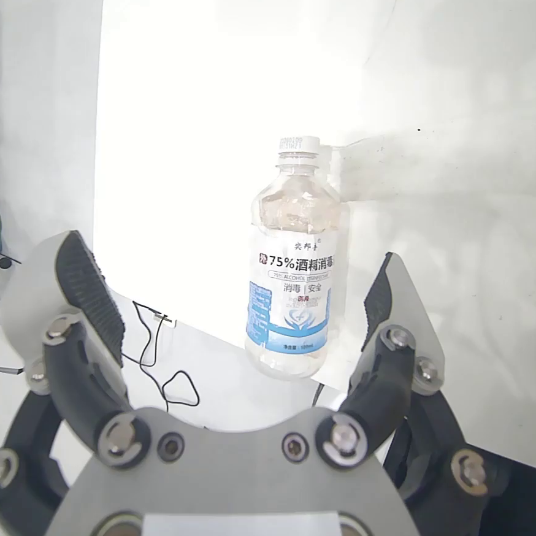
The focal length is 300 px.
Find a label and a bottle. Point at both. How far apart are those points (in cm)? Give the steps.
Label: at (292, 265), depth ≈ 20.2 cm
Bottle: at (295, 214), depth ≈ 19.7 cm
Difference in the image plane ≈ 3.5 cm
Depth difference = 20.2 - 19.7 = 0.5 cm
Total distance = sqrt(difference in the image plane^2 + depth difference^2) = sqrt(3.5^2 + 0.5^2) = 3.5 cm
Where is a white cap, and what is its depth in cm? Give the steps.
Position in the image: (289, 144)
Opposite edges: (280, 144), (319, 145)
Apparent span = sqrt((319 - 280)^2 + (145 - 144)^2) = 39 px
Actual span ≈ 2.6 cm
Distance from the camera = focal length * actual span / apparent span = 300 * 2.6 / 39 = 20.0 cm
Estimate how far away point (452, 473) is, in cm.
6.2
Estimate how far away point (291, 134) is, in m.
0.24
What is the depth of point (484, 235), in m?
0.20
